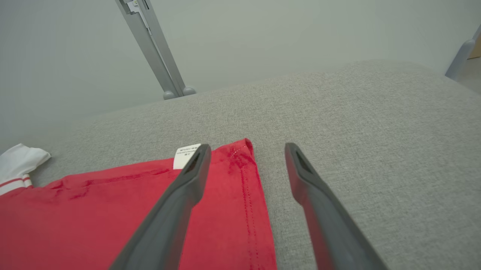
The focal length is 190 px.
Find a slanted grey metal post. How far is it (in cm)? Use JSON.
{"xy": [150, 41], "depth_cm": 50.6}
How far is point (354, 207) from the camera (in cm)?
14.3
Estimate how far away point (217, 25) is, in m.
0.492
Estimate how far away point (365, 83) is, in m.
0.263
